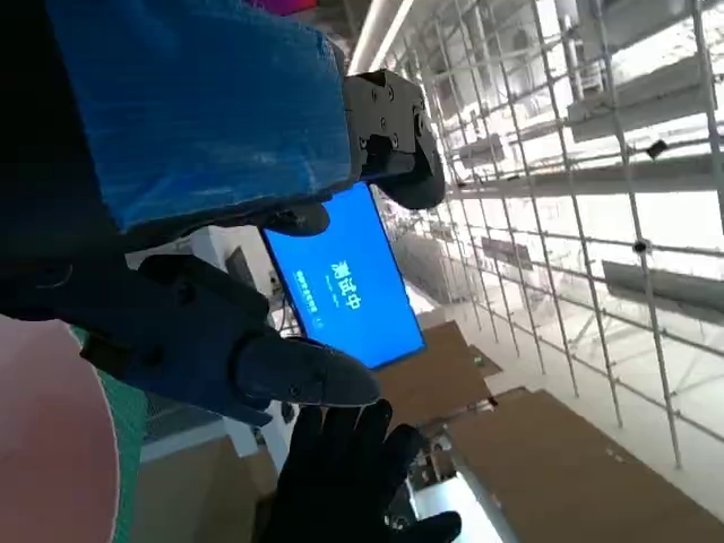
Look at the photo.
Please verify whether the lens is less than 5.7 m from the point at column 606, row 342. Yes.
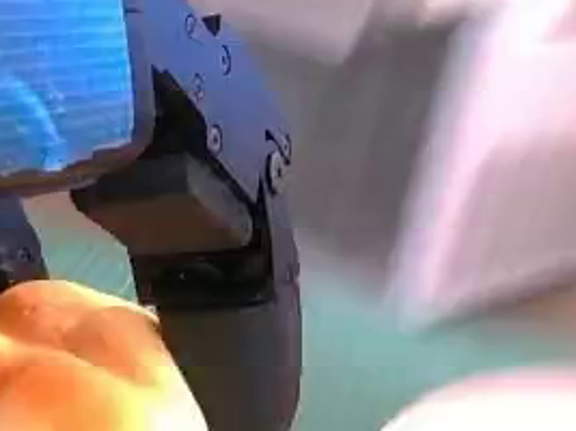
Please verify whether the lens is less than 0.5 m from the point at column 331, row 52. No.
